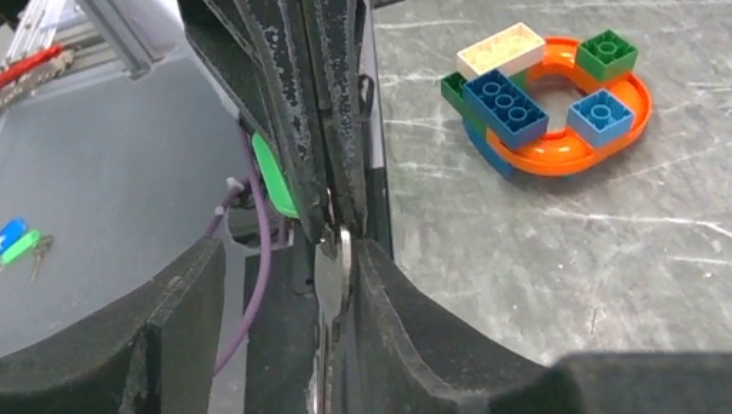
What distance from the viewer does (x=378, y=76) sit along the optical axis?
0.62 m

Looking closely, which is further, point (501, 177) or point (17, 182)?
point (17, 182)

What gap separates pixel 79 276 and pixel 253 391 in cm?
23.7

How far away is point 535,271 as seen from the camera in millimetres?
458

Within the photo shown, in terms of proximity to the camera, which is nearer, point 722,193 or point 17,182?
point 722,193

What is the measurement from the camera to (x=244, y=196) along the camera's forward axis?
1.878ft

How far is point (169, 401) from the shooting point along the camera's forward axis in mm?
92

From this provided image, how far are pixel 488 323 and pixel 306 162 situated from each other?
34.6cm

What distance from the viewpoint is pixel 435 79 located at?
1.960 feet

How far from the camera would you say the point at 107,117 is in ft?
2.33

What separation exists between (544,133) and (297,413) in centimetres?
27.1

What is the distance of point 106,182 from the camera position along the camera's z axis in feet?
2.12

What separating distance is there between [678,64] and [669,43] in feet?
0.09

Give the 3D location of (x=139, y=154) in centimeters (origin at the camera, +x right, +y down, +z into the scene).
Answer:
(-24.8, -5.7, 65.4)

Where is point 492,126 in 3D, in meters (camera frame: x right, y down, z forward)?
(0.095, -0.062, 0.478)

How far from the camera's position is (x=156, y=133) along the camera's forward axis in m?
0.67

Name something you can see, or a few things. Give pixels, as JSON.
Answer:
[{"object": "key", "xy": [330, 290]}]

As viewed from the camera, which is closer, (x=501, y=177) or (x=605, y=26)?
(x=501, y=177)
